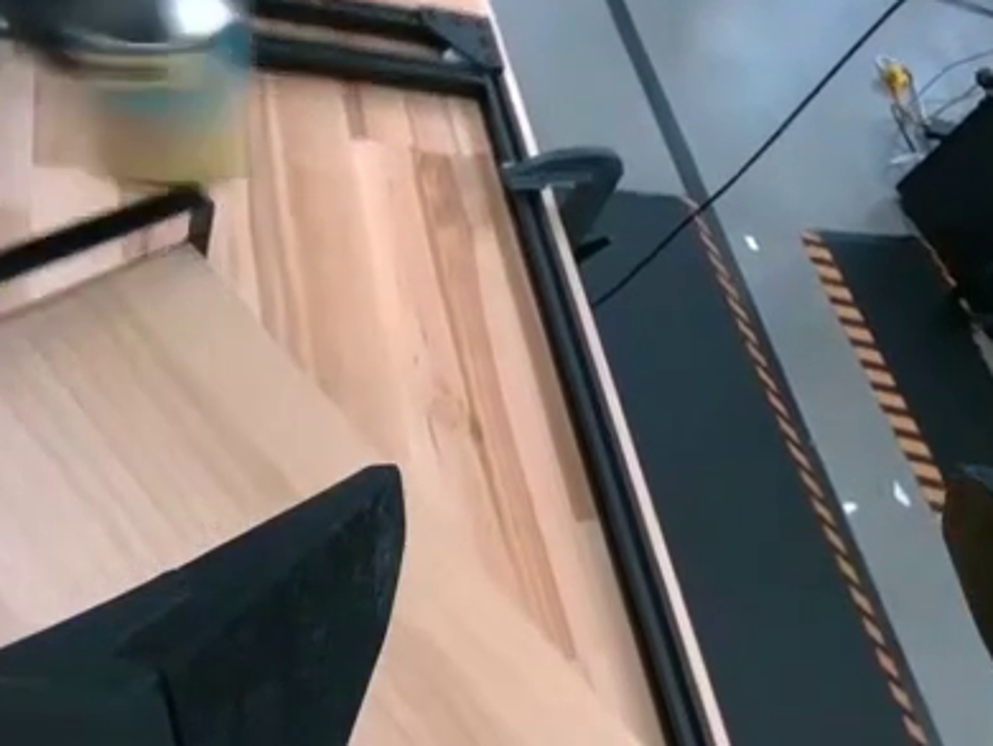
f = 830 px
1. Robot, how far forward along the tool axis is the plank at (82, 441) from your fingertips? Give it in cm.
14.4 cm
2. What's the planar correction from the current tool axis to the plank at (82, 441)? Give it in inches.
Left: 7.2 in, then down: 2.6 in
